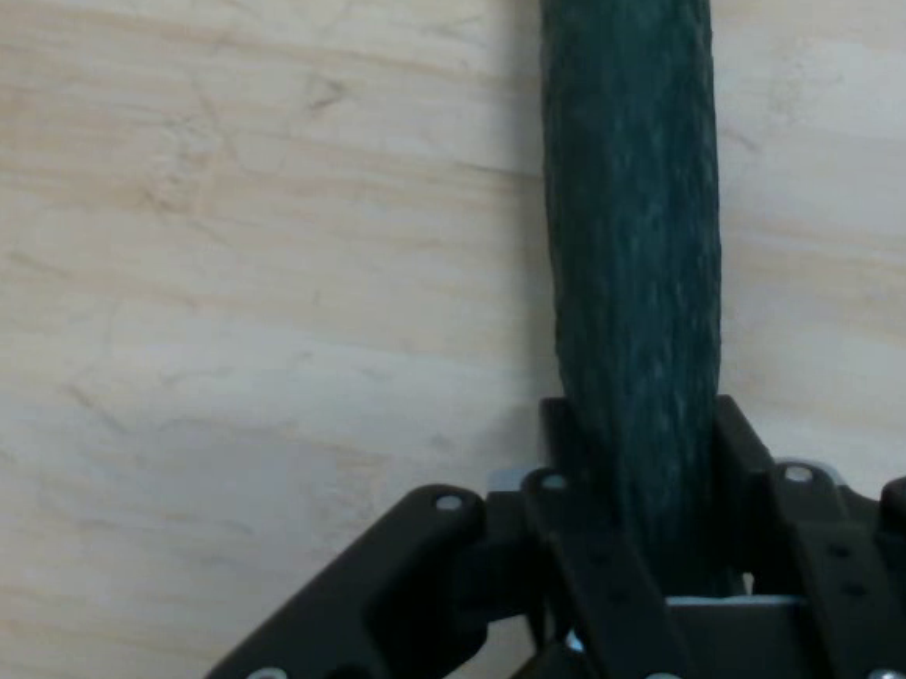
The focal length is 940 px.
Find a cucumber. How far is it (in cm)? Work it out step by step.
Location: (628, 38)
Endpoints: (555, 284), (719, 277)
Span in pixels = √((719 - 555)² + (284 - 277)²) = 164 px
Real span ≈ 3.2 cm
Distance = focal length · real span / span in pixels = 940 · 3.2 / 164 = 18.3 cm
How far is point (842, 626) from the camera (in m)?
0.103
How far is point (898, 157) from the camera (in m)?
0.228
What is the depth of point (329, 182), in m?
0.225
